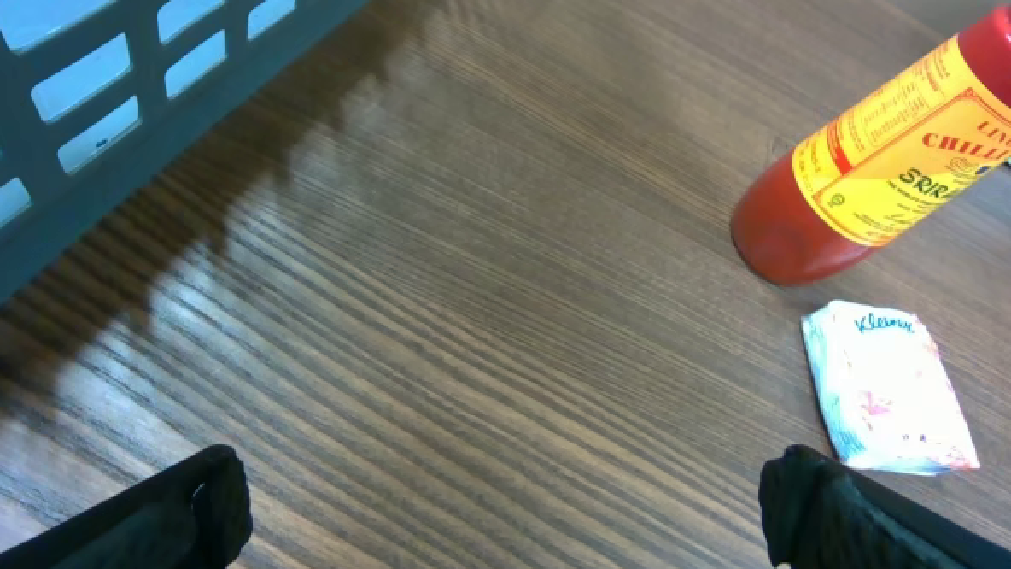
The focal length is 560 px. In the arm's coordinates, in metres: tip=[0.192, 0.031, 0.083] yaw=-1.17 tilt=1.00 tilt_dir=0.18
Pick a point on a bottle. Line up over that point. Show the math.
Bottle: at (953, 115)
Going straight down, the gripper lands at: (411, 524)
Offset right in the image ≈ 0.162 m
Offset up in the image ≈ 0.128 m
Image right, in the arm's axes = (cos(yaw), sin(yaw)) = (cos(-1.17), sin(-1.17)) = (0.390, -0.921)
Image up, in the arm's axes = (-sin(yaw), cos(yaw)) = (0.921, 0.390)
Move = offset right × image right + offset up × image up = 0.162 × (0.390, -0.921) + 0.128 × (0.921, 0.390) = (0.181, -0.099) m
Target = tip + move = (0.192, 0.031) + (0.181, -0.099) = (0.373, -0.068) m
Length of the move = √(0.181² + (-0.099)²) = 0.206 m
Lined up before moving (within 0.02 m)? 0.206 ≥ 0.02, so no
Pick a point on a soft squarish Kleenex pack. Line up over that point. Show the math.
Soft squarish Kleenex pack: at (897, 428)
Going straight down, the gripper lands at: (411, 524)
Offset right in the image ≈ 0.196 m
Offset up in the image ≈ 0.041 m
Image right, in the arm's axes = (cos(yaw), sin(yaw)) = (cos(-1.17), sin(-1.17)) = (0.390, -0.921)
Image up, in the arm's axes = (-sin(yaw), cos(yaw)) = (0.921, 0.390)
Move = offset right × image right + offset up × image up = 0.196 × (0.390, -0.921) + 0.041 × (0.921, 0.390) = (0.114, -0.165) m
Target = tip + move = (0.192, 0.031) + (0.114, -0.165) = (0.306, -0.134) m
Length of the move = √(0.114² + (-0.165)²) = 0.201 m
Lined up before moving (within 0.02 m)? 0.201 ≥ 0.02, so no
